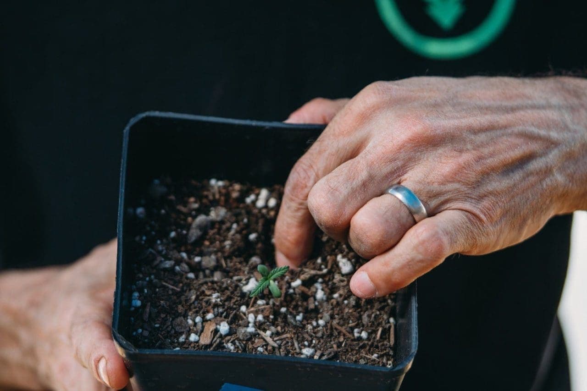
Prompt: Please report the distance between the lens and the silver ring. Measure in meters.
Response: 0.290

